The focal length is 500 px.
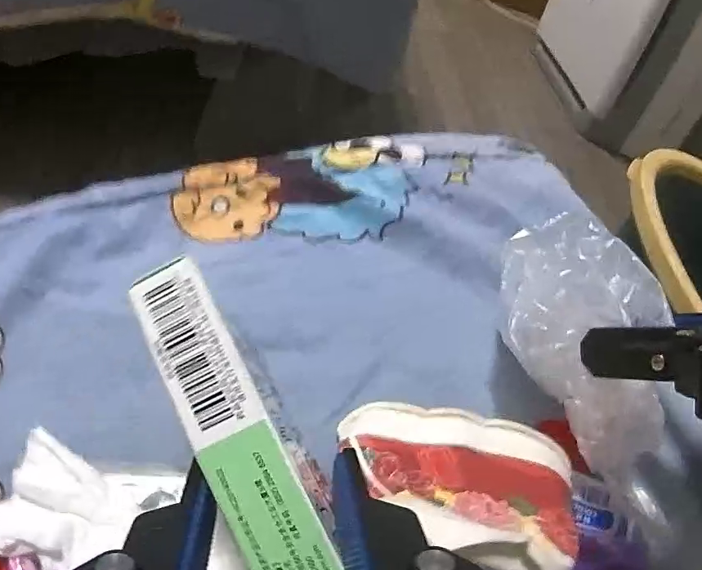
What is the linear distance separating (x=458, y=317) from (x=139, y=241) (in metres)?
0.155

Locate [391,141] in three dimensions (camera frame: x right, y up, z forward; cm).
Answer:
(2.6, 8.7, 29.6)

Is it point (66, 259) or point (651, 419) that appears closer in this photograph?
point (651, 419)

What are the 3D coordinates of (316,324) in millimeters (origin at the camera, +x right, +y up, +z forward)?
(-15, -17, 219)

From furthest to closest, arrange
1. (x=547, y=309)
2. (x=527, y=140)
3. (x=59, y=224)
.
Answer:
(x=527, y=140), (x=59, y=224), (x=547, y=309)

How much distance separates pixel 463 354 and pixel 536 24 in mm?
1359

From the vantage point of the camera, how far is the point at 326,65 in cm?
46.5

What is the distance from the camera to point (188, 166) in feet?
1.903

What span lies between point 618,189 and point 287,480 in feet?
2.895

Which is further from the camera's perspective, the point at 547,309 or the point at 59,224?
the point at 59,224

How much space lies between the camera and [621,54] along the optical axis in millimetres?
735

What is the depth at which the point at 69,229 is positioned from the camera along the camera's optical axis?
0.211 meters

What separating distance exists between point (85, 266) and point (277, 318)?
9.2cm

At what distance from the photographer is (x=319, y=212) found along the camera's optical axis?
0.825 ft

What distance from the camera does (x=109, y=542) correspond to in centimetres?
12.5

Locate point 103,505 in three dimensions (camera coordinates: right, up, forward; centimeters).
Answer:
(-7.9, -7.0, 13.6)

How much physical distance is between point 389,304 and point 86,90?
64.8 centimetres

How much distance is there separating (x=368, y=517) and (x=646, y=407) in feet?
0.450

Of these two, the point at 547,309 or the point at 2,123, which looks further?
the point at 2,123

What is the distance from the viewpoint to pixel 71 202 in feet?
0.719

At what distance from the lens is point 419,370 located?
21.7 centimetres

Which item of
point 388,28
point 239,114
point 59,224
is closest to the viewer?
point 59,224

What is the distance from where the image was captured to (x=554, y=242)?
19.4 centimetres
